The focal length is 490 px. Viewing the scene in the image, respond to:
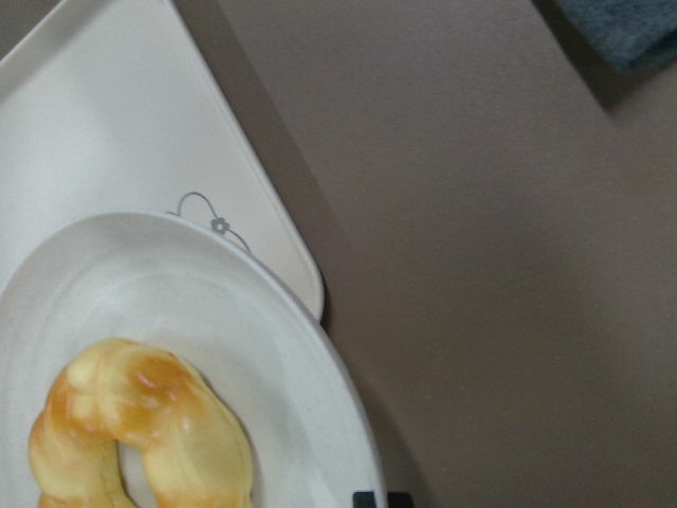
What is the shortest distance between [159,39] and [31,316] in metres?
0.151

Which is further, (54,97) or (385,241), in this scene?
(54,97)

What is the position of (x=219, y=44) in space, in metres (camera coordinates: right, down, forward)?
(-0.060, -0.104, 0.245)

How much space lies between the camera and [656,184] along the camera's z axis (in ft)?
0.619

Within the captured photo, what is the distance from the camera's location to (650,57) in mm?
176

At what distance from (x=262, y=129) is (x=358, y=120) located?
0.049 m

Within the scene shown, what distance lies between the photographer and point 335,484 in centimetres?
17.0

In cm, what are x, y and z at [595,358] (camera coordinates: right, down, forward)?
(10.5, 4.3, 20.1)

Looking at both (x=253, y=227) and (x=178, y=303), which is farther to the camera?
(x=253, y=227)

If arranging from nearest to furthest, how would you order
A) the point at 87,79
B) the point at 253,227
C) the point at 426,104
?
1. the point at 426,104
2. the point at 253,227
3. the point at 87,79

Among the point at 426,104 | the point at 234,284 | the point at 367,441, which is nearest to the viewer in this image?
the point at 367,441

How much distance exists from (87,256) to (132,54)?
0.122 meters

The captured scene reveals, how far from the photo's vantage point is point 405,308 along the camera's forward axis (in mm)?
225

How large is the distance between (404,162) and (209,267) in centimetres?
9.7

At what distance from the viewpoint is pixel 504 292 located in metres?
0.211

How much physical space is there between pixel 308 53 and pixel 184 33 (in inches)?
2.63

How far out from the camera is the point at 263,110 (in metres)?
0.240

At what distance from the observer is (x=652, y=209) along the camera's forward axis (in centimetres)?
19.0

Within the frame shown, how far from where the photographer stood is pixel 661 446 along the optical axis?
19.5cm

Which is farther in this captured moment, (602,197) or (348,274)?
(348,274)

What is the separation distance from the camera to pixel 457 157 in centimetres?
21.3

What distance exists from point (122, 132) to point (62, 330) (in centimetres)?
11.1

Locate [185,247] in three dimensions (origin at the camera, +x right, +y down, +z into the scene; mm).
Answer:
(-59, -2, 186)
